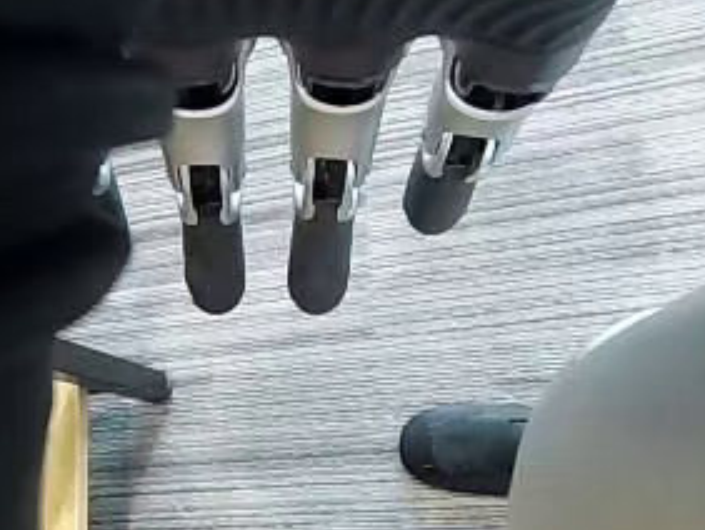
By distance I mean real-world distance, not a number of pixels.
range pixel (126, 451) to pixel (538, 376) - 0.34 meters
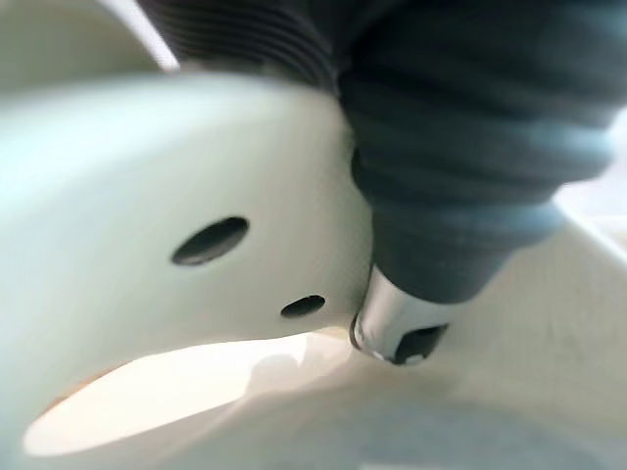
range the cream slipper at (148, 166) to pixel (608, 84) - 0.06 meters
